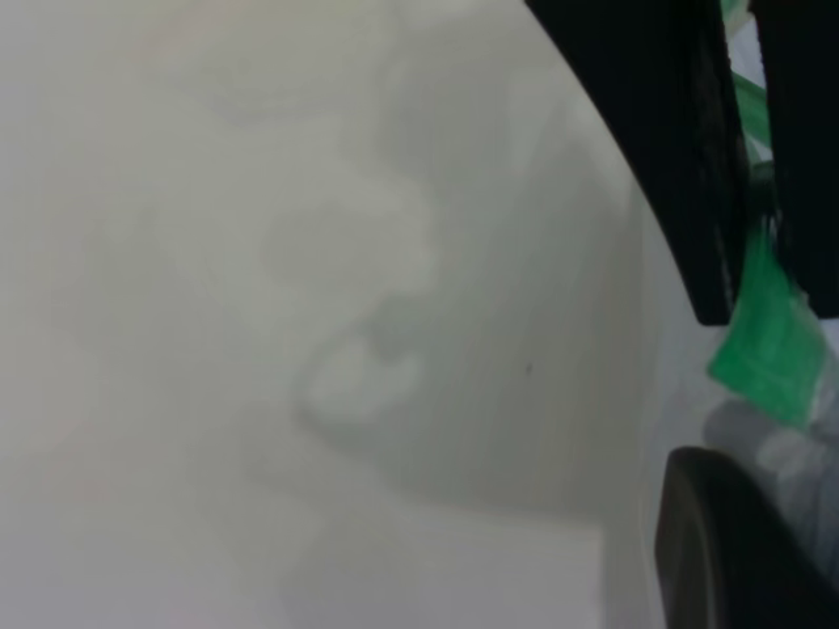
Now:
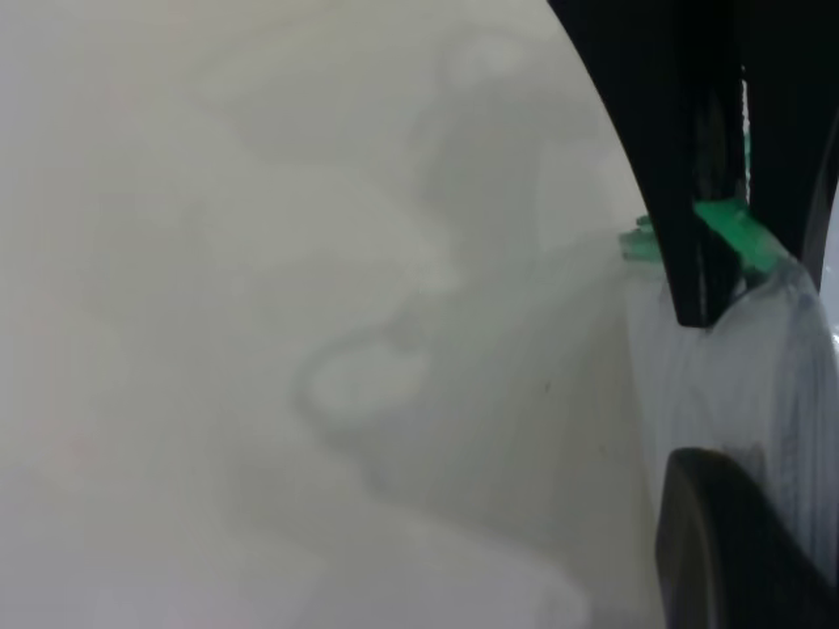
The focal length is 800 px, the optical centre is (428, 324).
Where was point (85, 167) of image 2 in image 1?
[17, 184]
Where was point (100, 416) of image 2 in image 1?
[58, 451]
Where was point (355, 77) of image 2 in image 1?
[289, 57]
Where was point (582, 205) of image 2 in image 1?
[538, 173]
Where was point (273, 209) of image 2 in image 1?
[216, 210]
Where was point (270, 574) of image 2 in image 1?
[248, 602]
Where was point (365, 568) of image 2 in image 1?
[344, 585]
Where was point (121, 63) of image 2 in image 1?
[43, 67]
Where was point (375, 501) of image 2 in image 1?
[349, 514]
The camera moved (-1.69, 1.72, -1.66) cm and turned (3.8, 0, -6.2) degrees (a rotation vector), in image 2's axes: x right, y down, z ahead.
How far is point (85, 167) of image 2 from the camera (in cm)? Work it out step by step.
Same point in image 1: (17, 184)
Lens distortion: small
With the camera's turn undone = (17, 184) rotated by (-3.8, 0, 6.2) degrees = (36, 195)
Shift in x = 36 − 85 = -49 px
Pixels from centre = 36 − 428 = -392 px
Depth = (focal length × move right − pixels from centre × move ahead) ÷ shift = (800 × (-1.69) − (-392) × (-1.66)) ÷ (-49) = (-1352 − 650.72) ÷ (-49) = -2002.72 ÷ (-49) = 40.9 cm
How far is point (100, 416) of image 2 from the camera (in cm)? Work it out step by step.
Same point in image 1: (58, 451)
Lens distortion: small
With the camera's turn undone = (58, 451) rotated by (-3.8, 0, 6.2) degrees = (39, 465)
Shift in x = 39 − 100 = -61 px
Pixels from centre = 39 − 428 = -389 px
Depth = (focal length × move right − pixels from centre × move ahead) ÷ shift = (800 × (-1.69) − (-389) × (-1.66)) ÷ (-61) = (-1352 − 645.74) ÷ (-61) = -1997.74 ÷ (-61) = 32.7 cm
